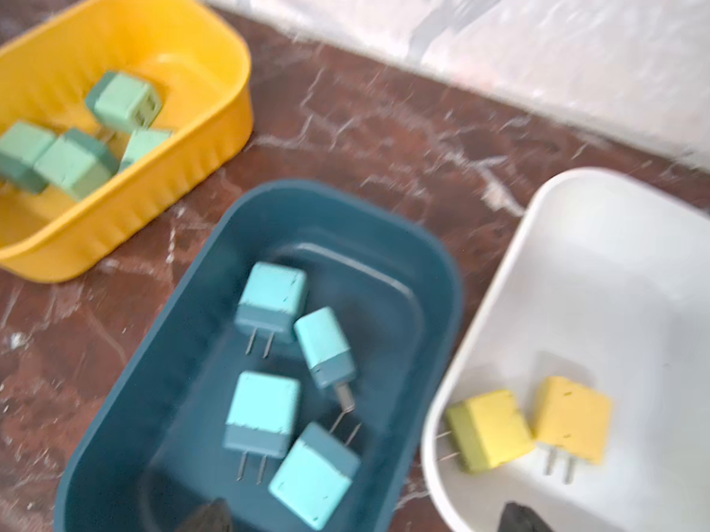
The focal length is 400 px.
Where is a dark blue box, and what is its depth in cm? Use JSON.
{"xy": [97, 522], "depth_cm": 22.4}
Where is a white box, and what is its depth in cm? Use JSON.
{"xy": [609, 209], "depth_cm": 29.7}
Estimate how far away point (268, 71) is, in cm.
40.1
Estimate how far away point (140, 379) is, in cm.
23.8
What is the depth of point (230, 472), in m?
0.270
